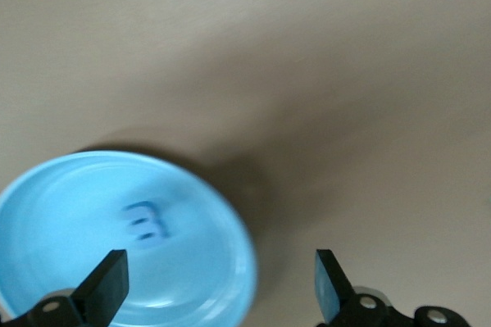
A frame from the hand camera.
Question: Robot, how far forward along the tool axis is the blue plate at (35, 215) from your fingertips?
A) 75 mm B) 52 mm
Answer: A

Question: Lateral offset, tool tip to the blue plate at (35, 215)?
A) left by 148 mm B) right by 148 mm
Answer: A

